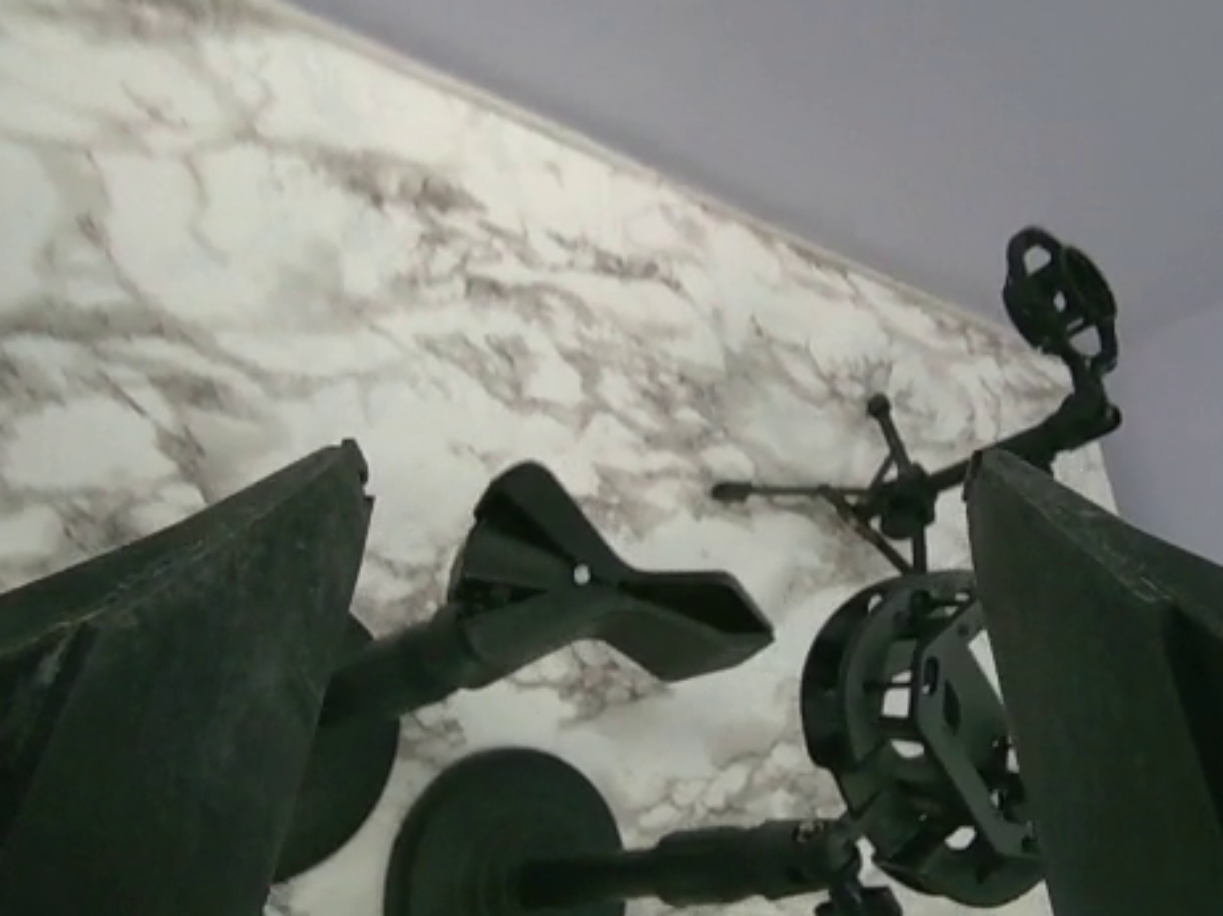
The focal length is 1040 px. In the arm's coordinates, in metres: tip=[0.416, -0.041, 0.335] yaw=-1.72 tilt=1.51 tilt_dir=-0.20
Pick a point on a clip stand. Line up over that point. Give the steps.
Clip stand: at (538, 583)
Spot straight below the gripper: (77, 815)
Offset right in the image ≈ 0.038 m
Offset up in the image ≈ 0.024 m
Image right, in the arm's axes = (cos(yaw), sin(yaw)) = (cos(-1.72), sin(-1.72)) = (-0.149, -0.989)
Image up, in the arm's axes = (-sin(yaw), cos(yaw)) = (0.989, -0.149)
Move = offset right × image right + offset up × image up = 0.038 × (-0.149, -0.989) + 0.024 × (0.989, -0.149) = (0.018, -0.041) m
New position = tip + move = (0.416, -0.041) + (0.018, -0.041) = (0.434, -0.082) m
Distance to move = √(0.018² + (-0.041)²) = 0.045 m
Lined up before the move (within 0.02 m)? 0.045 ≥ 0.02, so no
